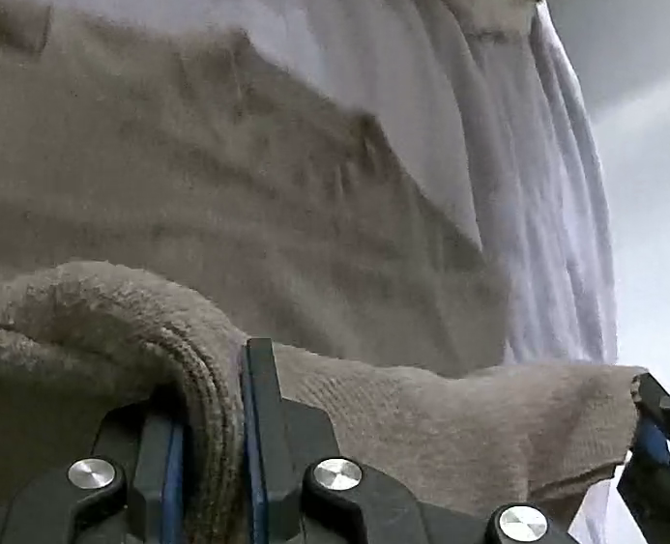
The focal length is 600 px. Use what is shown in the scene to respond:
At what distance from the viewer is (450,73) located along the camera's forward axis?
541 mm

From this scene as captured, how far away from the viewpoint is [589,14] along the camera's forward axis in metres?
1.554

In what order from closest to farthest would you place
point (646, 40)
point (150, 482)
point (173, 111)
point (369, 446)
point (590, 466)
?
point (150, 482), point (369, 446), point (590, 466), point (173, 111), point (646, 40)

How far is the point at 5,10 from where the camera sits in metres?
0.234

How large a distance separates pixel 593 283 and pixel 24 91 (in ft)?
2.155

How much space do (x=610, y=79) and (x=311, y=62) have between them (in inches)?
55.72

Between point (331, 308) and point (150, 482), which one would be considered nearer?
point (150, 482)

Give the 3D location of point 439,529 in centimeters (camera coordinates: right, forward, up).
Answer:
(1.6, 7.6, -3.5)

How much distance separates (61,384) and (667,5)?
1715 millimetres

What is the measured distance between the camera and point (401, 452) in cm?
15.8

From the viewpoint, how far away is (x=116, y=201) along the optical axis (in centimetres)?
25.1

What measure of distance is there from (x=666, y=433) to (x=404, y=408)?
21.3cm

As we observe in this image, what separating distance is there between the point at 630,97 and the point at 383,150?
133.3 centimetres

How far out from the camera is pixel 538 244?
1.855 feet

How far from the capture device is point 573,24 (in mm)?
1604

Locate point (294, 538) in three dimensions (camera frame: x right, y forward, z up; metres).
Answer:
(-0.004, 0.074, -0.036)

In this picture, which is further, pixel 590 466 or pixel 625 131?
pixel 625 131

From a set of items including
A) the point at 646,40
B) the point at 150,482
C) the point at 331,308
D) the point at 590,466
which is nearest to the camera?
the point at 150,482

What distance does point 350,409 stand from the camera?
0.150 meters

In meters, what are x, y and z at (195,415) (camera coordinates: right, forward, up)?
(-0.021, 0.092, -0.023)

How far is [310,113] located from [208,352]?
297 mm

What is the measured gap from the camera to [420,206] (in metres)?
0.443

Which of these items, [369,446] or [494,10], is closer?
[369,446]
